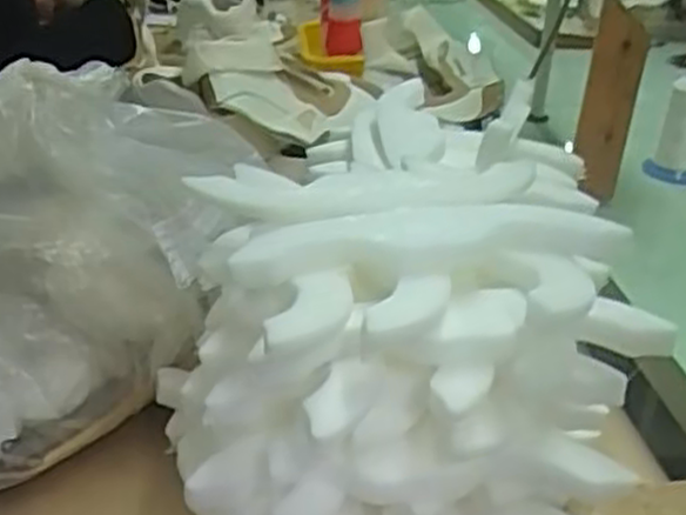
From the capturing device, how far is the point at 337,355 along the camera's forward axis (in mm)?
439

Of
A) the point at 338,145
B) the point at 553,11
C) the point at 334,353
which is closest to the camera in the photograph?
the point at 334,353

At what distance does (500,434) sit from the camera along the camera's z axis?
44.7 cm

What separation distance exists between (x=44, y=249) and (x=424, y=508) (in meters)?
0.259

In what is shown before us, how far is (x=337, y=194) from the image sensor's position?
1.651 feet

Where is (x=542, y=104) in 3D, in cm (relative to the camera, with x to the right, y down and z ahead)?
(22.5, -17.5, 105.9)

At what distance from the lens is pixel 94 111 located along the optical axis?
511 millimetres

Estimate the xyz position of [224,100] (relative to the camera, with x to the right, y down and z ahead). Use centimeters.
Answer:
(-10.7, -14.1, 79.9)

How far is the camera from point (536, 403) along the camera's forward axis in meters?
0.448

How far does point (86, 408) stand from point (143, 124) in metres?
0.180

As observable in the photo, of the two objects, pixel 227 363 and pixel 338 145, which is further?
pixel 338 145

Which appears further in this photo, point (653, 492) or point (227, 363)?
point (653, 492)

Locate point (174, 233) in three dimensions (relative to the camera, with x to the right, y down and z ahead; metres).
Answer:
(-0.103, -0.015, 0.535)

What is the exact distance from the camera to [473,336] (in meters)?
0.448

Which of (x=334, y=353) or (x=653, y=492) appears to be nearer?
(x=334, y=353)

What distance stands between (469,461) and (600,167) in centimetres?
49.3

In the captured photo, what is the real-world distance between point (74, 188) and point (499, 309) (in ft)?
0.816

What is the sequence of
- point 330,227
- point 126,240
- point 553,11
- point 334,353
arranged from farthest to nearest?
1. point 553,11
2. point 126,240
3. point 330,227
4. point 334,353

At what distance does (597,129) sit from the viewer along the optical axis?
33.41 inches

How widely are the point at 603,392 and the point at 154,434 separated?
270 millimetres

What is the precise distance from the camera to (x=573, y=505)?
516 millimetres

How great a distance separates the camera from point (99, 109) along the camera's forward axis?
20.18 inches

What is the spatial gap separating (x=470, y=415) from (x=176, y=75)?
0.529 metres
